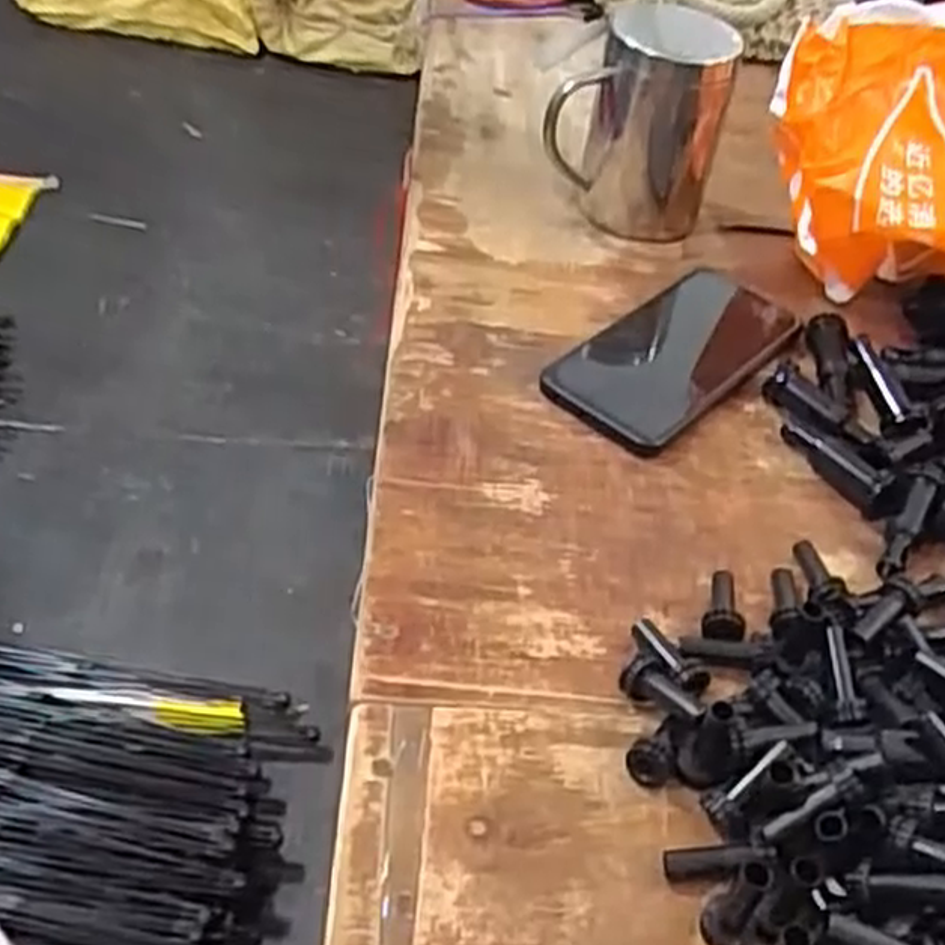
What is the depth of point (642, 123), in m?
0.635
